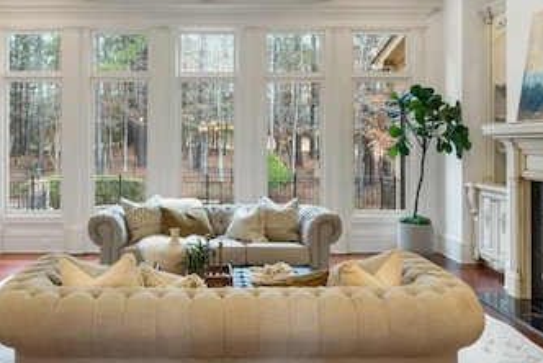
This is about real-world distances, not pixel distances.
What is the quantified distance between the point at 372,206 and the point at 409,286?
15.9 feet

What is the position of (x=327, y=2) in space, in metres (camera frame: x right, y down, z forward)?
(0.67, -2.15, 7.16)

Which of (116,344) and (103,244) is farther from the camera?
(103,244)

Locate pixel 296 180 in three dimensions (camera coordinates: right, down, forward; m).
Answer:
(0.29, -0.02, 7.38)

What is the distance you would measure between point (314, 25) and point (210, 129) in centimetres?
179

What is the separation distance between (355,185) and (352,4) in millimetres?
2191

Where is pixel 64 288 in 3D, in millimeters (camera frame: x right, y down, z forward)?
(-903, 467, 2578)

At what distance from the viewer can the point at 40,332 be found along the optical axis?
242 centimetres

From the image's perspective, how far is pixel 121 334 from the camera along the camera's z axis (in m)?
2.46

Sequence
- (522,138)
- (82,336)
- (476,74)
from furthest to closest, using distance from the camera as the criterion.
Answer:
1. (476,74)
2. (522,138)
3. (82,336)

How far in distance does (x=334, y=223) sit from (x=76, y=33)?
3.91 metres

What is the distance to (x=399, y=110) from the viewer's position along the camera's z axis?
699 centimetres

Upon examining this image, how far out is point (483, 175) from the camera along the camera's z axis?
6819mm

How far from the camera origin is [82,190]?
278 inches

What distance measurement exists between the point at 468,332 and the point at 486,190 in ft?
13.3

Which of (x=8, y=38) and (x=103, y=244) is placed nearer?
(x=103, y=244)

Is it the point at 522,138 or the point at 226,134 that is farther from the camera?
the point at 226,134

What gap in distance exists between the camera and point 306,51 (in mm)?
7346

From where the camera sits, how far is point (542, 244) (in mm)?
5204

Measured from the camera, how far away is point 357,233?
294 inches

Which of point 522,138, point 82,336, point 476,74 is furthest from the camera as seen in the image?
point 476,74

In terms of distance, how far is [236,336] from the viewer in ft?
8.25

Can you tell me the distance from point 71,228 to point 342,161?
3362mm
